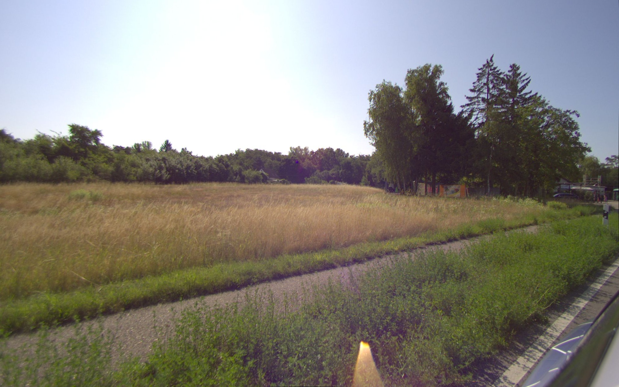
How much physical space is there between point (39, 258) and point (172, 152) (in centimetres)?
7693

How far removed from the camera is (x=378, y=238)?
901 cm

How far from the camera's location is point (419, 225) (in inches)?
439

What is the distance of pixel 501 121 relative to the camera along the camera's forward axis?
31.9m

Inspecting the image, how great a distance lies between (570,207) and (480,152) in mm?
11997

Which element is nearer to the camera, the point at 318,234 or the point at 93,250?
the point at 93,250

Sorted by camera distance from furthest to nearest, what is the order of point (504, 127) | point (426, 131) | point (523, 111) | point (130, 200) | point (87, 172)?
point (87, 172) > point (426, 131) > point (523, 111) > point (504, 127) > point (130, 200)

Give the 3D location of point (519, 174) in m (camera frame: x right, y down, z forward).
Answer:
(22.29, -1.55, 33.30)

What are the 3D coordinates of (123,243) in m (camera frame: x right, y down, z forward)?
(-3.15, 0.90, 5.56)

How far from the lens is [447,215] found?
49.6 feet

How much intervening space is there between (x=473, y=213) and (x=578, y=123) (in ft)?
108

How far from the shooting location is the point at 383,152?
1767 inches

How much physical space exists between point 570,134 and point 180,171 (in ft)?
198

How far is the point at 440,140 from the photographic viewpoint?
41611mm

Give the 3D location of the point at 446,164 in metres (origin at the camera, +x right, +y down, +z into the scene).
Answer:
(17.71, -3.07, 40.14)

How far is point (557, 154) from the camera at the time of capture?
33.4 m

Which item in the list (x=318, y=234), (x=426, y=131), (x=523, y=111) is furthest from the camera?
(x=426, y=131)

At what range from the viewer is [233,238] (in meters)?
7.08

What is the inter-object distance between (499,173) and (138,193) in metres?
37.8

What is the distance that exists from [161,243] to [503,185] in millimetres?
37922

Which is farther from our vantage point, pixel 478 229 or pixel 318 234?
pixel 478 229

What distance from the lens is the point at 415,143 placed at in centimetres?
4461
